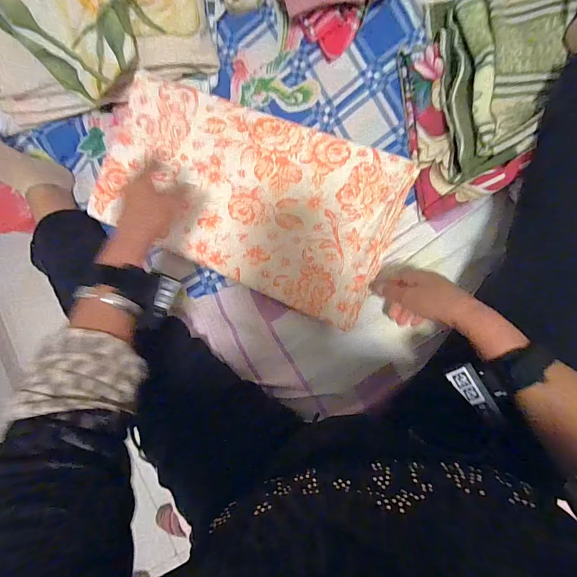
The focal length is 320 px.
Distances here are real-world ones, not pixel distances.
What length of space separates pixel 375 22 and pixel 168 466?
791 millimetres

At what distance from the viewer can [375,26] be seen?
0.568 meters

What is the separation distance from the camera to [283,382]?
1.697 ft

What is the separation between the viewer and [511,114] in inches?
18.59

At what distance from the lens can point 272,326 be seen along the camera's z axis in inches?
20.73

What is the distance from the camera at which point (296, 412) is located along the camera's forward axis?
50.7cm

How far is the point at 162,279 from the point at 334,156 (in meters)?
0.338

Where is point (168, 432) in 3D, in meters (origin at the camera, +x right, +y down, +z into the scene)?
(-0.171, 0.206, 0.463)

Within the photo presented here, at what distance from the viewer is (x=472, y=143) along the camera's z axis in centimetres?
48.6

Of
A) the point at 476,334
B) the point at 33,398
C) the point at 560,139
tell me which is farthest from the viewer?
the point at 560,139

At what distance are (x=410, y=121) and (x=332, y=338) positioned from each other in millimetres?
374

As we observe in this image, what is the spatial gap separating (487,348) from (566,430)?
9.0 centimetres

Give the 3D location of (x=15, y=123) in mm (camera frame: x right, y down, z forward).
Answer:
(-526, -318, 625)

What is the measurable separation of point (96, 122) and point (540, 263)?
2.526 ft

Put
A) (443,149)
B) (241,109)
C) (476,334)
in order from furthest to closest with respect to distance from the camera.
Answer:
(241,109) > (443,149) > (476,334)

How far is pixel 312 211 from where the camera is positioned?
523mm

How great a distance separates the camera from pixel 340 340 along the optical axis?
515mm

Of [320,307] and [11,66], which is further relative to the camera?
[11,66]

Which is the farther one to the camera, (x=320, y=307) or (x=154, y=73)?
(x=154, y=73)

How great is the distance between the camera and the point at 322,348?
517 mm

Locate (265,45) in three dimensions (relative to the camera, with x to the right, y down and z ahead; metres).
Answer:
(-0.042, -0.443, 0.590)

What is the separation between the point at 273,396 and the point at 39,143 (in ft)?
2.164

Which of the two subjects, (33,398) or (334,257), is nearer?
(33,398)
